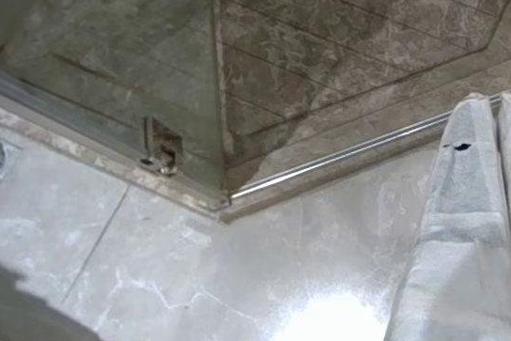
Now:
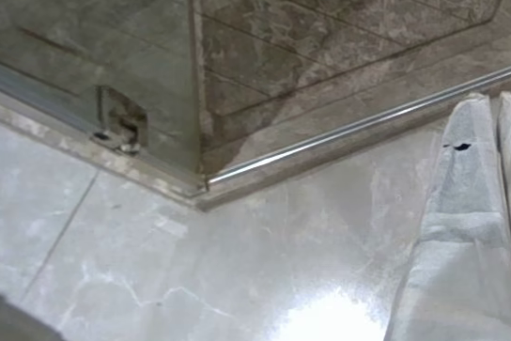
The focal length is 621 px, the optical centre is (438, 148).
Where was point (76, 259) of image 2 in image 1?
[110, 267]
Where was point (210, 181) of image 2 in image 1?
[233, 196]
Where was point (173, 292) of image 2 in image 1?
[198, 297]
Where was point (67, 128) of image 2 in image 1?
[118, 155]
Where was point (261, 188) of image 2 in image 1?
[278, 202]
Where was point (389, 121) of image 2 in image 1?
[394, 141]
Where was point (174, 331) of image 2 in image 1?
[200, 331]
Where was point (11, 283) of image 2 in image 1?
[52, 288]
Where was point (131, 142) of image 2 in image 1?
[170, 165]
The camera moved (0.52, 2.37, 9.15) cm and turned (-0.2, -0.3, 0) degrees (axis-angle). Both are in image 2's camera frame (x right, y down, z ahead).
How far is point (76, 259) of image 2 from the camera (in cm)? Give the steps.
Match in image 1: (110, 267)
Lens distortion: small
Corrected for the turn = (110, 267) rotated by (0.2, 0.3, 0) degrees = (114, 264)
Parallax in x = 114 − 76 = 38 px
Pixels from centre = 114 − 438 = -324 px
Depth = (focal length × move right − pixels from centre × move ahead) ÷ parallax = (621 × 0.52 − (-324) × 9.15) ÷ 38 = (322.92 − (-2964.6)) ÷ 38 = 3287.52 ÷ 38 = 86.5 cm
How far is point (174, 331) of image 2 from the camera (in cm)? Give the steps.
Match in image 1: (200, 331)
Lens distortion: small
Corrected for the turn = (200, 331) rotated by (0.2, 0.3, 0) degrees = (204, 328)
Parallax in x = 204 − 174 = 30 px
Pixels from centre = 204 − 438 = -234 px
Depth = (focal length × move right − pixels from centre × move ahead) ÷ parallax = (621 × 0.52 − (-234) × 9.15) ÷ 30 = (322.92 − (-2141.1)) ÷ 30 = 2464.02 ÷ 30 = 82.1 cm
